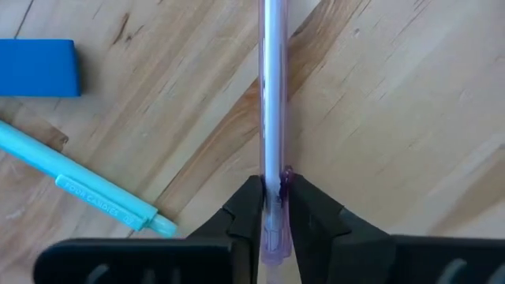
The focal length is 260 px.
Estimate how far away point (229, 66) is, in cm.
9.2
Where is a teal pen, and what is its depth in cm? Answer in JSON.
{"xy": [79, 188], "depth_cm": 9.9}
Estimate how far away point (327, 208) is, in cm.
7.5
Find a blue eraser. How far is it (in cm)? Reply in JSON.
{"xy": [39, 69], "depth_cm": 9.0}
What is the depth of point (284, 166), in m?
0.10
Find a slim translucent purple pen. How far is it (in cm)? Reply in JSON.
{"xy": [271, 94], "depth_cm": 9.0}
